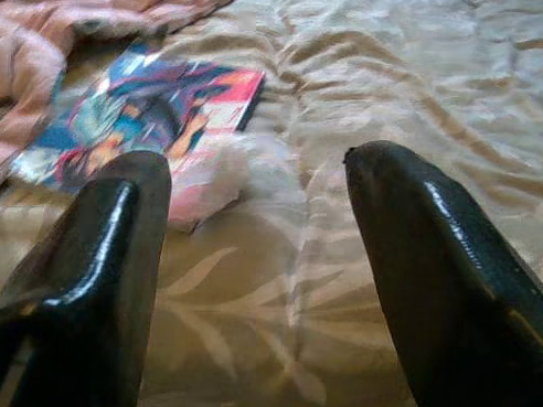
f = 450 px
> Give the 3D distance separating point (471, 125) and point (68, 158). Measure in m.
0.368 m
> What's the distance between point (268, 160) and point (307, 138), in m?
0.051 m
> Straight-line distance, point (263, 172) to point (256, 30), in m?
0.256 m
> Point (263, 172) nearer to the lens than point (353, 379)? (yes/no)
No
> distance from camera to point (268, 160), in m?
0.386 m
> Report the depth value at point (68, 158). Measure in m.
0.350 m
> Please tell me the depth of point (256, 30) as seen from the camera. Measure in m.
0.544 m
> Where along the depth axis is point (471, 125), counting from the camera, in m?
0.435 m
